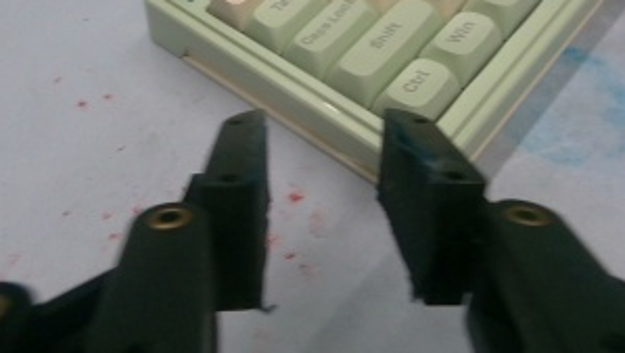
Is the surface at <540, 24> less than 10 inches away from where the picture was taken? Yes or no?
Yes.
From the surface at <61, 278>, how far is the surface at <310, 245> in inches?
Roughly 3.5 inches.
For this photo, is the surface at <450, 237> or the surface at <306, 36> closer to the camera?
The surface at <450, 237>.
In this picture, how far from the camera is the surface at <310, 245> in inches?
Roughly 5.7 inches.
